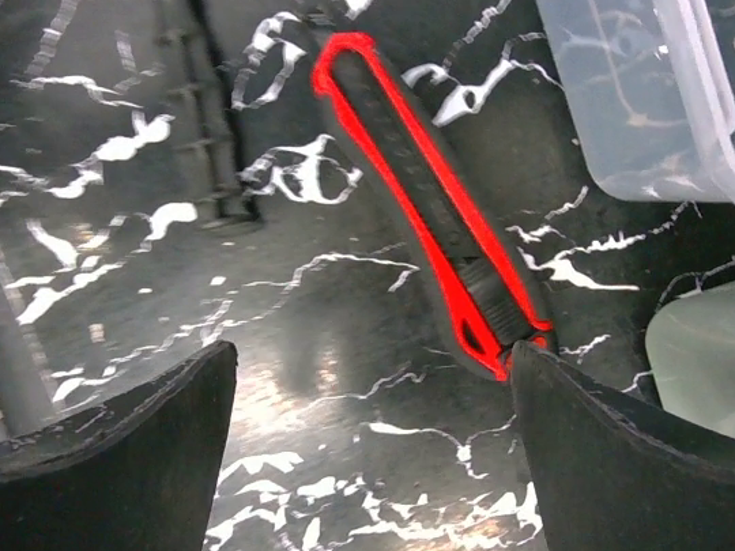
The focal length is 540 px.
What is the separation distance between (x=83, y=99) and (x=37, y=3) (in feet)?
0.135

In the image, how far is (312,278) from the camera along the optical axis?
21.2 centimetres

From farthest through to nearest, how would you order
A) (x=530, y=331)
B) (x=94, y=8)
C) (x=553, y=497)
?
(x=94, y=8), (x=530, y=331), (x=553, y=497)

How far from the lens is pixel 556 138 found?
205 millimetres

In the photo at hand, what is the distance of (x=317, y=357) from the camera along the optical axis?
213 millimetres

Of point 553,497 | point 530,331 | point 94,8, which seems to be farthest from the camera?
point 94,8

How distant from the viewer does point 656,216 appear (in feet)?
0.670

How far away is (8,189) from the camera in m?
0.216

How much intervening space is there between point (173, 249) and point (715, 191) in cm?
18.3

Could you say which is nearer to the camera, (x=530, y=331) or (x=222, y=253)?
(x=530, y=331)

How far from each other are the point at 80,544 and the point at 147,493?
0.067ft

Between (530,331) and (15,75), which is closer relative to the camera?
(530,331)

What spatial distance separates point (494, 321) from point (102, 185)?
6.36 inches

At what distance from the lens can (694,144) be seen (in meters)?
0.109

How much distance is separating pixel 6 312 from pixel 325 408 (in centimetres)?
13.7

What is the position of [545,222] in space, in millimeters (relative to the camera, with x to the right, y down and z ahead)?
(69, -21, 206)

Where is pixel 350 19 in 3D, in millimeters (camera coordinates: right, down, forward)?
(-7, -98, 207)

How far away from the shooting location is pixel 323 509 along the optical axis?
0.215 m

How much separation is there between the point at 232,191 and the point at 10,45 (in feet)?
0.356

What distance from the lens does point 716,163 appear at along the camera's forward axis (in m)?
0.102

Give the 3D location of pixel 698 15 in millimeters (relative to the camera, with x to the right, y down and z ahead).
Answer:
(64, -50, 101)

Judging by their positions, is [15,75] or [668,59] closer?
[668,59]

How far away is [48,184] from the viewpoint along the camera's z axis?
21.5 cm
